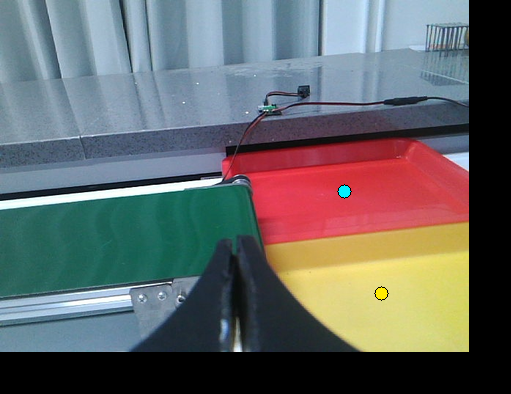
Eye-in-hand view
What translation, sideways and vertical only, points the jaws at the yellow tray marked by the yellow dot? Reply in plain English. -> That's 13.7 centimetres right and 16.1 centimetres down.
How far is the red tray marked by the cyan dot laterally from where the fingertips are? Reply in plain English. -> About 15.8 centimetres right.
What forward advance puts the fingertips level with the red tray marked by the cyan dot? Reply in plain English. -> Around 38.4 centimetres to go.
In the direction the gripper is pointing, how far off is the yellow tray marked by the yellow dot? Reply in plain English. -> Estimated 18.3 centimetres.
